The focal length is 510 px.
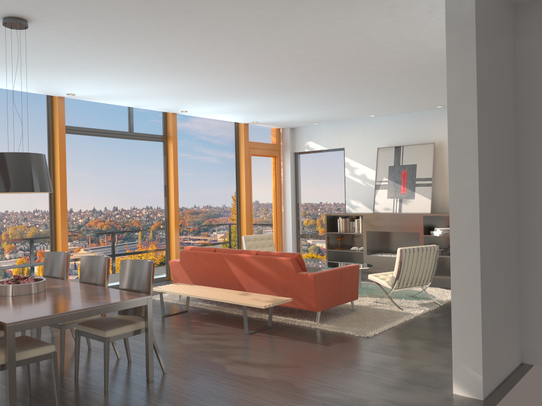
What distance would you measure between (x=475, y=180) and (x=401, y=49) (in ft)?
8.38

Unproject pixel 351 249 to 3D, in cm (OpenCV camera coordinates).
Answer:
(165, 96, 1049)

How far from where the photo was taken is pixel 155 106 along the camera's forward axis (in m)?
8.83

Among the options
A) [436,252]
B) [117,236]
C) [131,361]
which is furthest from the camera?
[117,236]

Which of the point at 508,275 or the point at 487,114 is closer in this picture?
the point at 487,114

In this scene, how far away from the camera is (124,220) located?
29.3 feet

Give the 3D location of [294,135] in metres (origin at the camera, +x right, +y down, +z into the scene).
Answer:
(0.56, -1.58, 11.94)

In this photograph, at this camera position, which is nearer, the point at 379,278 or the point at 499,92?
the point at 499,92

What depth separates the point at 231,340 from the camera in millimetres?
5427

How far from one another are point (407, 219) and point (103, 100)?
5.73 meters

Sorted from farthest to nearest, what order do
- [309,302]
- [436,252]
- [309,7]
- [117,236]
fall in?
[117,236] > [436,252] > [309,302] > [309,7]

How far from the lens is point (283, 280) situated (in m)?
6.07

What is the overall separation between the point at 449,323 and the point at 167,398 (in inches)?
139

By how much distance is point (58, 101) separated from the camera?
309 inches

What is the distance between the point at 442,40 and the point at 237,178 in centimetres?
636

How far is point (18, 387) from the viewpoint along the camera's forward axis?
13.7 feet

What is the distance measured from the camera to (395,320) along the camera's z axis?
5.97 m

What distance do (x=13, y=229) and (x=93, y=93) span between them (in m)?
2.34

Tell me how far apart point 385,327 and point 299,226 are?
6.37 m

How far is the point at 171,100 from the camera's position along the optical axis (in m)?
8.36

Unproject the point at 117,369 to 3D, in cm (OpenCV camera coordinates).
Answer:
(-137, 149, 457)

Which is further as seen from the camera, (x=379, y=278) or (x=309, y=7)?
(x=379, y=278)

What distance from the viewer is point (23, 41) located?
5134 mm
